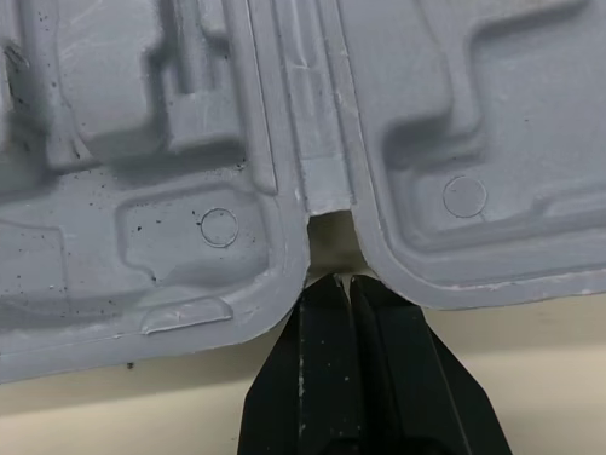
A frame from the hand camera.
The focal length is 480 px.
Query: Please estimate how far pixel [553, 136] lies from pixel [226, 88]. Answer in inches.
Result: 2.5 in
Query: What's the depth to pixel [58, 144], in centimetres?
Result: 10.1 cm
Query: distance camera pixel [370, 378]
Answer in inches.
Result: 2.8 in
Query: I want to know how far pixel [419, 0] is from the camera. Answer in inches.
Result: 3.4 in
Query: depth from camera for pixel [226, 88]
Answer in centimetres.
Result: 9.4 cm
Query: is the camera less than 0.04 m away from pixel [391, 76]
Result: no
